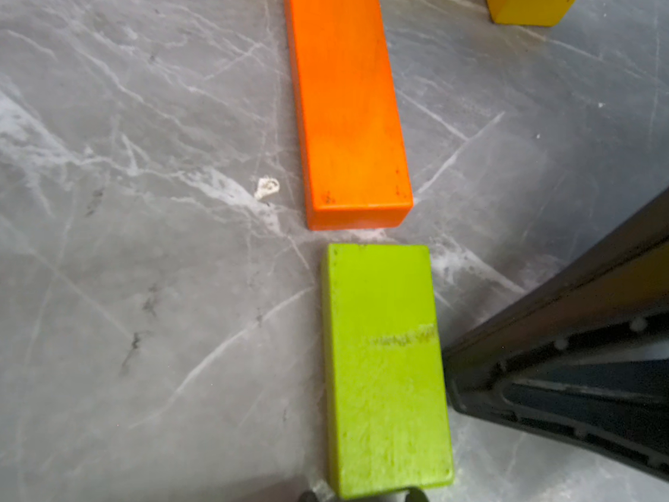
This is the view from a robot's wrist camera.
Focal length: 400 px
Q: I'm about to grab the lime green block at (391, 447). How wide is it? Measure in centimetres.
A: 3.0
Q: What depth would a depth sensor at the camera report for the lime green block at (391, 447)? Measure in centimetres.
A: 9.6
